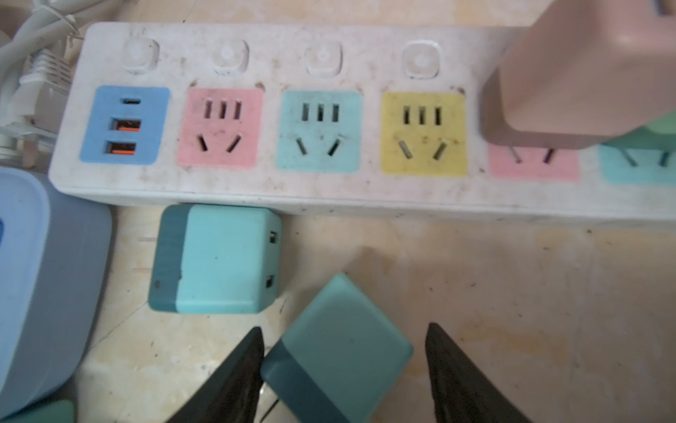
Suppose scene points in front of the lens get negative z values. Which object's z is the maximum of the two, the pink plug seen at 585,73 or the white power strip seen at 255,190? -> The pink plug.
Within the frame, could more equal-width items be lined up side by side to the left of the pink plug seen at 585,73 than to its right? -> Yes.
Which of the two gets the smaller horizontal pixel coordinate, the pink plug seen at 585,73 or the white power strip seen at 255,190? -> The white power strip.
Suppose a cable pulls the pink plug seen at 585,73 and the white power strip seen at 255,190 toward the lens at the same speed. Does the pink plug seen at 585,73 arrive first? -> Yes.
